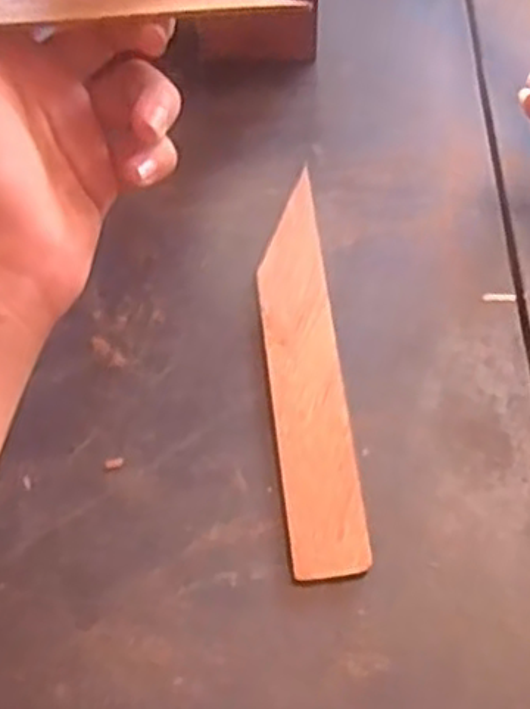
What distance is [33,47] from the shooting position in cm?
34.3

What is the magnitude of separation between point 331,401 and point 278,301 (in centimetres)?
4.9

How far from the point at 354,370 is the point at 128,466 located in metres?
0.09

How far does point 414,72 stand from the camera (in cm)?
43.4

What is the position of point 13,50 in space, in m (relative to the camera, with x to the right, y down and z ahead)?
(-0.089, -0.107, 0.335)

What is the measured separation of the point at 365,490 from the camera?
13.17 inches

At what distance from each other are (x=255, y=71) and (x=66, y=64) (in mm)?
109

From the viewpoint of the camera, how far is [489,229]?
1.281 feet

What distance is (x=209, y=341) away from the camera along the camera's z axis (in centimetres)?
36.8

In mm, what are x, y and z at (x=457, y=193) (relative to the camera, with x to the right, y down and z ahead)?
(84, -70, 400)

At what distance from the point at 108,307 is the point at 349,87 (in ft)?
0.51

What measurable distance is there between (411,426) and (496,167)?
0.440ft

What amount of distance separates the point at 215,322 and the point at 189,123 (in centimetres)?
10.3

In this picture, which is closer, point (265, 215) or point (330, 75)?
point (265, 215)

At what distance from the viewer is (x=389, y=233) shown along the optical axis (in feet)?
1.28

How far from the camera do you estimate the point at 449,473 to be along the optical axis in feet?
1.11

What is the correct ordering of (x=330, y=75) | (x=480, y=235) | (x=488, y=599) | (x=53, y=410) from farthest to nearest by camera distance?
(x=330, y=75) → (x=480, y=235) → (x=53, y=410) → (x=488, y=599)

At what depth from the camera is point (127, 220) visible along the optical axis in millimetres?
393

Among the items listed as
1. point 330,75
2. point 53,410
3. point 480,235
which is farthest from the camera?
point 330,75

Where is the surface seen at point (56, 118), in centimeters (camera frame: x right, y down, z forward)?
(-7.5, -8.5, 34.1)

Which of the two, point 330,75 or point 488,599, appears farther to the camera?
point 330,75

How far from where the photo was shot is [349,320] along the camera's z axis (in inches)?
14.42
